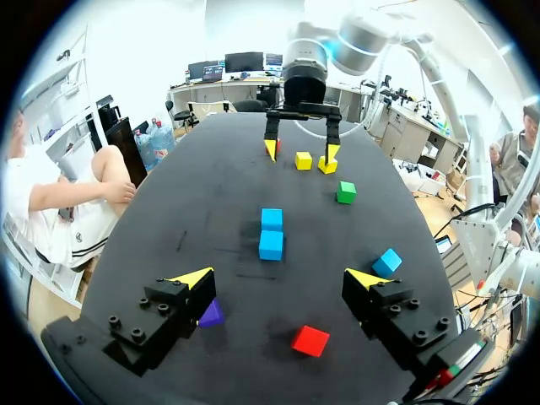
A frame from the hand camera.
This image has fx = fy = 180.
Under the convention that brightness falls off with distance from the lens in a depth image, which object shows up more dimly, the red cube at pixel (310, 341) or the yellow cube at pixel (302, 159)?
The yellow cube.
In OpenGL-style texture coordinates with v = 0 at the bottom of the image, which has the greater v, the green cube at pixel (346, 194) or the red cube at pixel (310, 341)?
The green cube.
